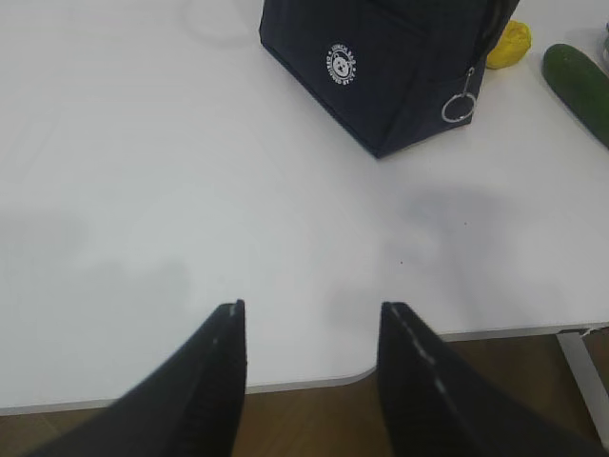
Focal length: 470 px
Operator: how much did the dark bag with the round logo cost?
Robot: i can't tell its price from the photo.
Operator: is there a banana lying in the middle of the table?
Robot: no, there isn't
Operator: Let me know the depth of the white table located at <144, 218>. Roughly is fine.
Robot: Somewhere near 36 cm.
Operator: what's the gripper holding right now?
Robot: it isn't holding anything, there's just empty space between its fingers.
